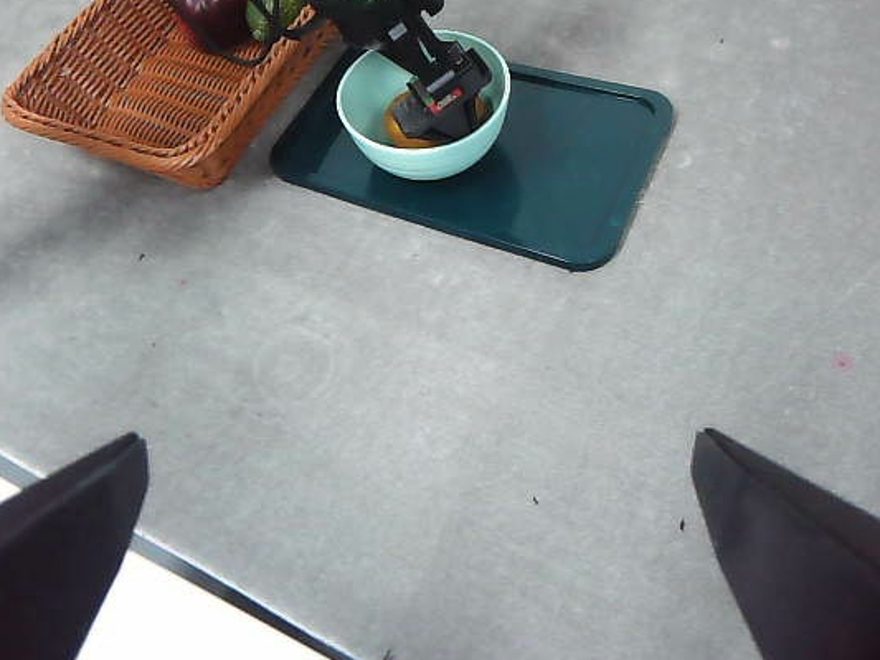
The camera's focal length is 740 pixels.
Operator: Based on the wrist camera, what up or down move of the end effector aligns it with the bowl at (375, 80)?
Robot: up 1.2 cm
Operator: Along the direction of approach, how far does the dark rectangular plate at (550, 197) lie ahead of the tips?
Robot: roughly 38.5 cm
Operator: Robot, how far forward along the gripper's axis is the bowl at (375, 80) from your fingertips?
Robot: roughly 43.5 cm
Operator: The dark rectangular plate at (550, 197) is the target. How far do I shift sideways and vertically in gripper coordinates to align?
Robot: right 8.9 cm / down 6.0 cm
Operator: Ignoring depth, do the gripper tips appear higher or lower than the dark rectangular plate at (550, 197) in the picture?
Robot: lower
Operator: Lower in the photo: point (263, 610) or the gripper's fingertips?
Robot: point (263, 610)
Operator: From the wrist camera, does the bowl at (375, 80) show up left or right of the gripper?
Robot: left
